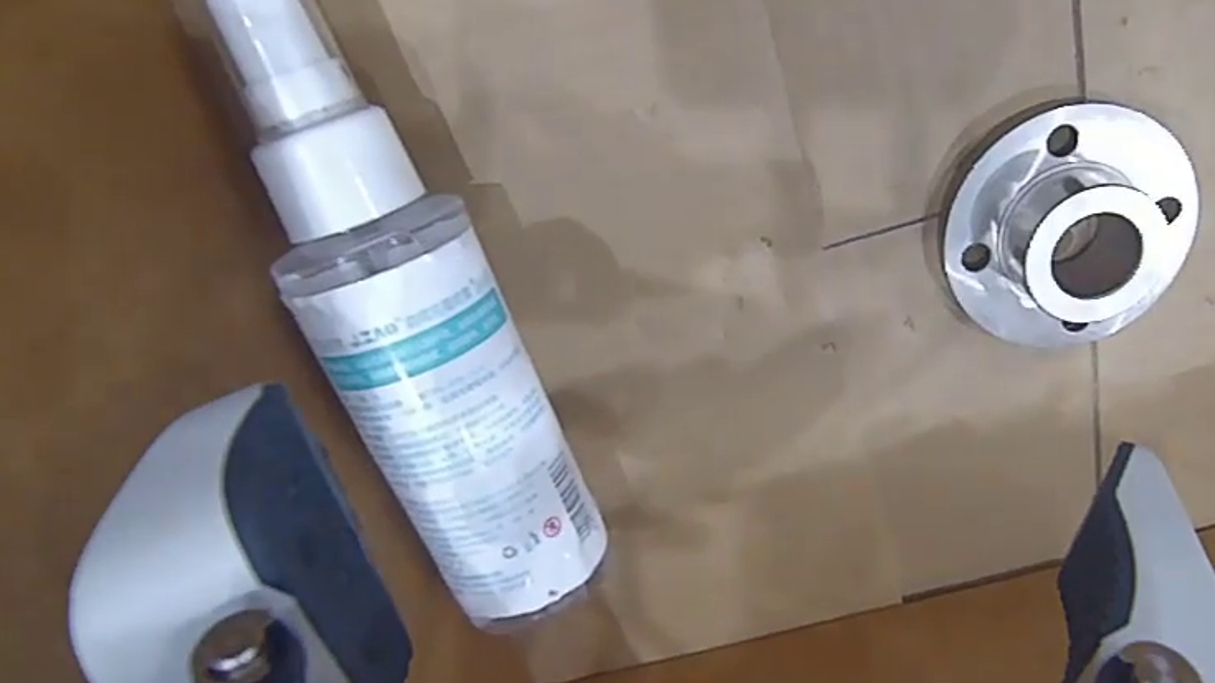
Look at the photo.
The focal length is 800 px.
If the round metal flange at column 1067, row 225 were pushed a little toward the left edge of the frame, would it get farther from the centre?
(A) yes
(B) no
B
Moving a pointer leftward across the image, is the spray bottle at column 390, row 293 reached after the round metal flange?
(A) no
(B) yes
B
